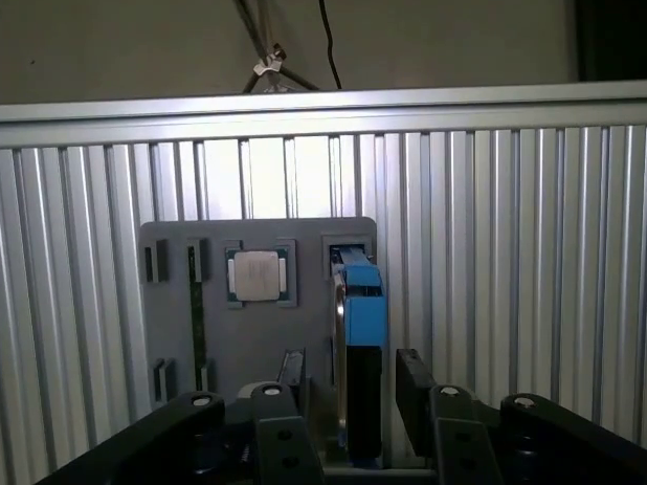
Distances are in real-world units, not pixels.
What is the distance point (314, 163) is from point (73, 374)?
0.963 feet

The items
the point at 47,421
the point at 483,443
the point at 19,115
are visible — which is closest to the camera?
the point at 483,443

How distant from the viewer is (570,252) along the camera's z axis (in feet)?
1.219

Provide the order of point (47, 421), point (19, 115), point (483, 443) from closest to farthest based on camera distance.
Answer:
point (483, 443), point (19, 115), point (47, 421)

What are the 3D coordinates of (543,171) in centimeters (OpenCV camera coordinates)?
(19.5, -6.3, 36.5)

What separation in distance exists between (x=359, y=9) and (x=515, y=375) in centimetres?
101.6

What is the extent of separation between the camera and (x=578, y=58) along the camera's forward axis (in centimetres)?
109.3

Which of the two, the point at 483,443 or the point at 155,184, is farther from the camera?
the point at 155,184

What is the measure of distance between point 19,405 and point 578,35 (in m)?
1.387

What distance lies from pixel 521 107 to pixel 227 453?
0.366m

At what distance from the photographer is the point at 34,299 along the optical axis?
1.222ft

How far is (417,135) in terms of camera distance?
1.180ft

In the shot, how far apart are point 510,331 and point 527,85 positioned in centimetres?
22.0

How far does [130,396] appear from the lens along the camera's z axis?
380 mm

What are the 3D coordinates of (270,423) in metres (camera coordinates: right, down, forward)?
(-0.013, 0.044, 0.100)

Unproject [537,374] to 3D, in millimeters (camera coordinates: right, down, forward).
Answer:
(199, 123, 382)

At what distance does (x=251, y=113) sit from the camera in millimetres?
356

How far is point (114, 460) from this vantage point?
0.086 meters

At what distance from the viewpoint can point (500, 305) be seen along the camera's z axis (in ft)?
1.230

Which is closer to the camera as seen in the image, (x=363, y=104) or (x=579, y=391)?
(x=363, y=104)

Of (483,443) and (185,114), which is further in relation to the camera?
(185,114)

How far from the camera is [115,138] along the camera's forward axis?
356mm

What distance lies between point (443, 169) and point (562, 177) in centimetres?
10.9
